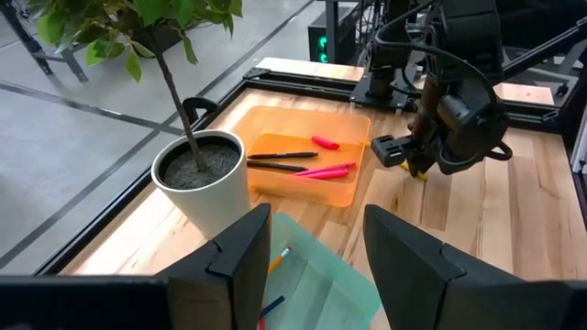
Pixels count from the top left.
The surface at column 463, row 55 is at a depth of 34.8 cm.
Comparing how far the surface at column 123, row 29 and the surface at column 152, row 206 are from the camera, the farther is the surface at column 152, row 206.
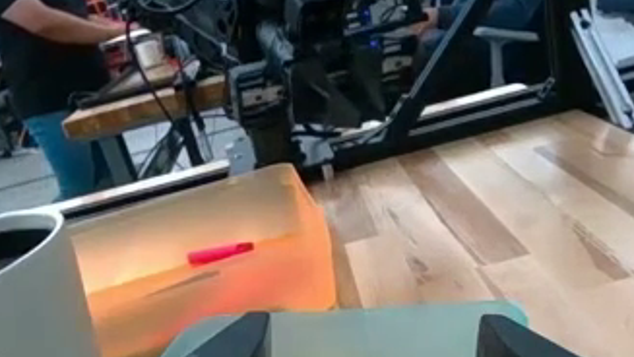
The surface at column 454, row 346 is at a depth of 30.8 cm.
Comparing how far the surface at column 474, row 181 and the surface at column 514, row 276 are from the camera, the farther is the surface at column 474, row 181.
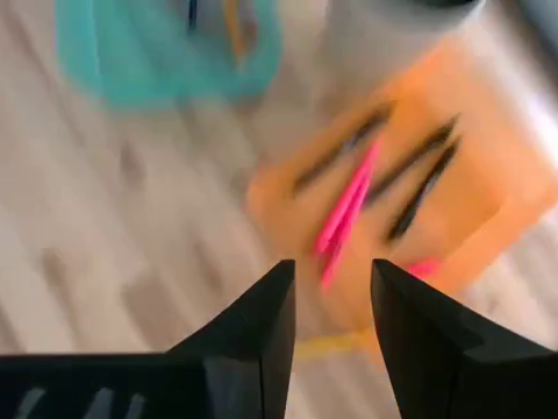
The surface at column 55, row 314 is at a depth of 36.7 cm.
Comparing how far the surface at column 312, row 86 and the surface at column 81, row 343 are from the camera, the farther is the surface at column 312, row 86.
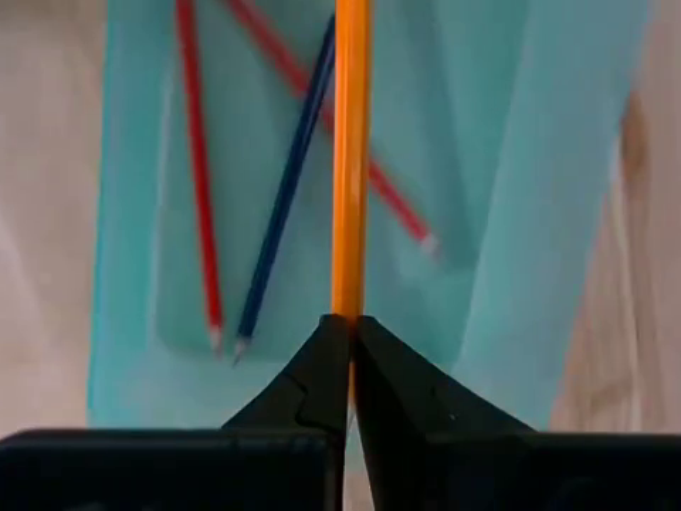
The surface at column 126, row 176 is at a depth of 21.1 cm.
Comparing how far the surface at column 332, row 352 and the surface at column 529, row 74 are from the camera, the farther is the surface at column 529, row 74.
